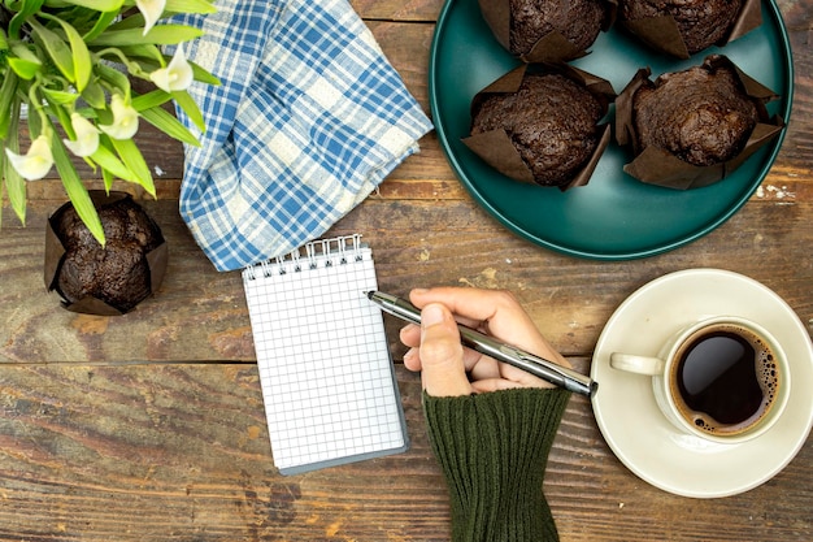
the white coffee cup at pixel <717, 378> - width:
6.8cm
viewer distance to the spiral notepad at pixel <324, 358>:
65.9cm
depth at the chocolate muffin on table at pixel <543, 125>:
60.1cm
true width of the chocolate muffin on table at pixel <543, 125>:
7.0cm
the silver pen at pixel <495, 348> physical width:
0.9cm
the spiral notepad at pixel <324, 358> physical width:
7.3cm
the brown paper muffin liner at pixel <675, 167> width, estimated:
8.5cm
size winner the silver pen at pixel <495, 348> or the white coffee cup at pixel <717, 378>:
The silver pen
